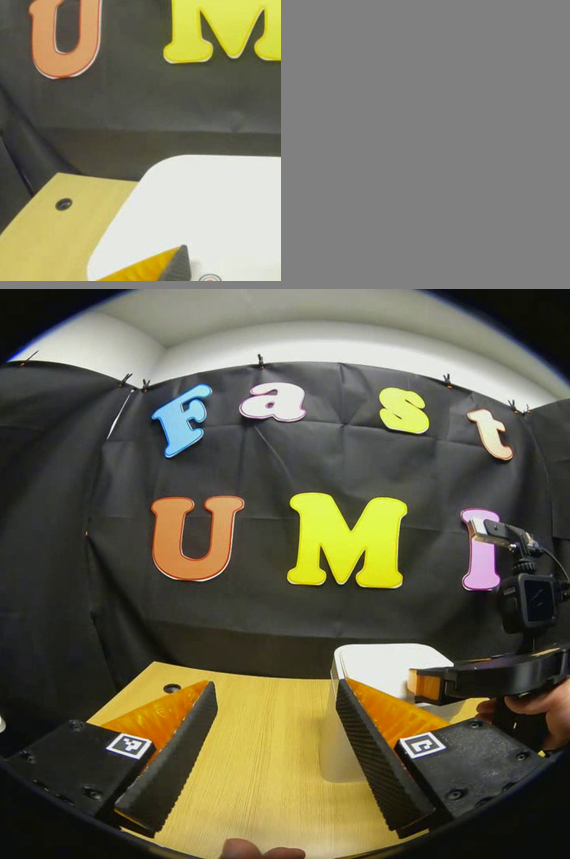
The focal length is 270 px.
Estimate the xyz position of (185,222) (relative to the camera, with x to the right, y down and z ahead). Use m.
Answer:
(0.031, 0.071, 0.191)

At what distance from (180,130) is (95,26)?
0.37 m

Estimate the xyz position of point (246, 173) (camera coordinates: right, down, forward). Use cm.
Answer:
(9.8, 3.6, 22.9)

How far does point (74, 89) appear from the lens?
0.70 meters

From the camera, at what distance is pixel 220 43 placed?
1.555ft

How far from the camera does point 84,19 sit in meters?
0.62

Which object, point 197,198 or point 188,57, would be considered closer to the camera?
point 197,198

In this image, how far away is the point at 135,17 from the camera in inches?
21.45

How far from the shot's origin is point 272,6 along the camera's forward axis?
388 millimetres

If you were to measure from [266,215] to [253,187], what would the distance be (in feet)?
0.13

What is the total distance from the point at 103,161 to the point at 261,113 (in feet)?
1.55

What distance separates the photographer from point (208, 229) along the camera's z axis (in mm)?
176

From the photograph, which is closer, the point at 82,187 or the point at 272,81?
the point at 272,81

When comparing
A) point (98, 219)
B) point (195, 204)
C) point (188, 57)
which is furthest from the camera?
point (98, 219)

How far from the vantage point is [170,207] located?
0.694 feet

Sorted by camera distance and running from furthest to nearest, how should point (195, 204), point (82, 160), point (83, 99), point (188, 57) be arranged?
1. point (82, 160)
2. point (83, 99)
3. point (188, 57)
4. point (195, 204)

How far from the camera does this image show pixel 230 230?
16.9 cm

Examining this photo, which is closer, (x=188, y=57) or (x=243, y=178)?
(x=243, y=178)

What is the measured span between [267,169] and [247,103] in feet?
1.02

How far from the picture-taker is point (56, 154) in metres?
0.86

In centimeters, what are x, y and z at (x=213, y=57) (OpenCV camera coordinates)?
(13.8, -19.2, 49.4)

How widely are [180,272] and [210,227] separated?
0.06 meters

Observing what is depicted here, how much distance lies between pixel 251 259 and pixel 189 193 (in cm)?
9.2
